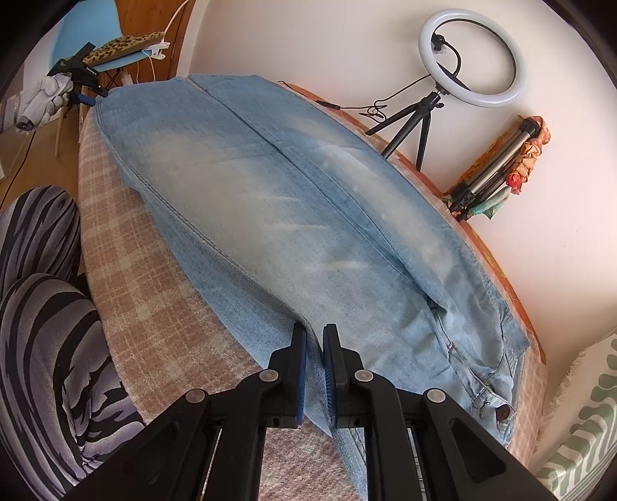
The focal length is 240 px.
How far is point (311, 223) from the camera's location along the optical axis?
0.808ft

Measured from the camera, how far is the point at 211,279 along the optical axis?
0.170 m

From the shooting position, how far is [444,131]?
430 millimetres

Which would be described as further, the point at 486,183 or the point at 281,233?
the point at 486,183

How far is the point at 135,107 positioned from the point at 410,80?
2.007ft

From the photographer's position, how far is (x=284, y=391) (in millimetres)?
73

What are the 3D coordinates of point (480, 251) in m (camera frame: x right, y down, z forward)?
(0.378, -0.032, 0.438)

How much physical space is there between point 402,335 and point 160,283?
21.4cm

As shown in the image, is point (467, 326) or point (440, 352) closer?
point (440, 352)

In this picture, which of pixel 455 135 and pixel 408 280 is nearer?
pixel 408 280

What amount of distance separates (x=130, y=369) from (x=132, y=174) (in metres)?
0.195

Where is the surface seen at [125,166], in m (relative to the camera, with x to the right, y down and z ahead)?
(-0.208, -0.111, 0.191)

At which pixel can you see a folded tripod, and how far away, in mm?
(490, 174), 346 mm

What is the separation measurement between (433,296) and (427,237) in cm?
13.1

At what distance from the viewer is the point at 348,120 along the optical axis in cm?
51.4

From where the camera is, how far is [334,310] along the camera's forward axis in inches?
7.92

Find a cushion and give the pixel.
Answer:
(582,416)

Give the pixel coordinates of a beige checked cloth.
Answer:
[126,246]

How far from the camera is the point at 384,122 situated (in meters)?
0.443

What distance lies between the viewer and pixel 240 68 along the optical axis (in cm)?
78.0
